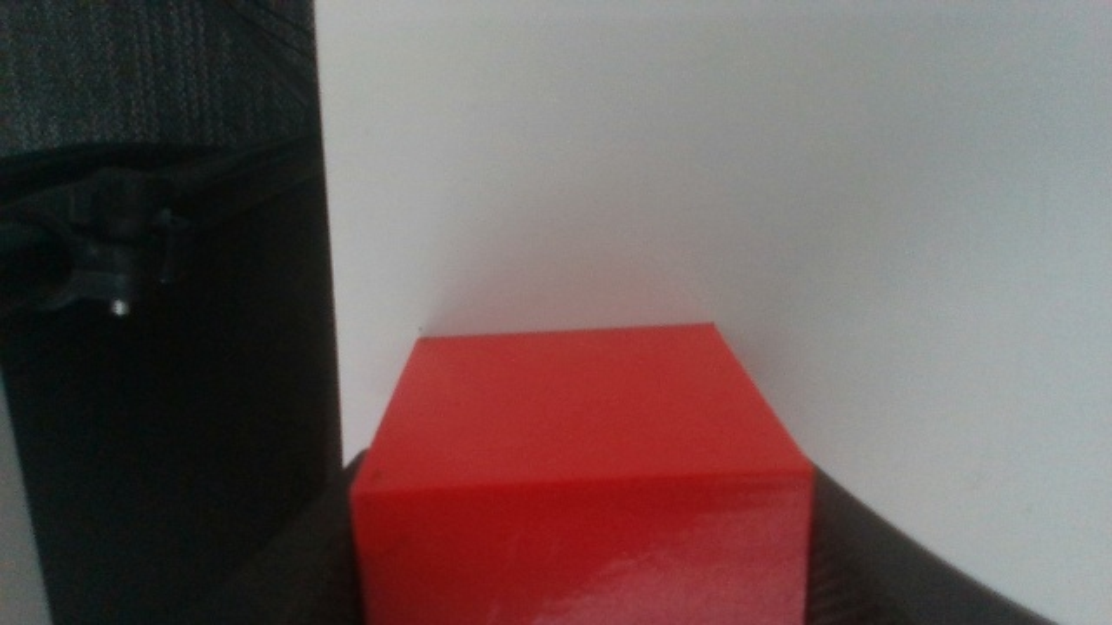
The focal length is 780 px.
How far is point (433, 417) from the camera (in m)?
0.111
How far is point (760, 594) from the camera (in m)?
0.096
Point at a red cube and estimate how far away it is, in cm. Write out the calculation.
Pixel: (581, 492)
Edge pixels: (358, 474), (812, 474)
Size in pixels = 812 - 358 = 454 px
Actual size: about 5.4 cm
Distance = focal length * actual size / size in pixels = 780 * 5.4 / 454 = 9.3 cm
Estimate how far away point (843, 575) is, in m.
0.085
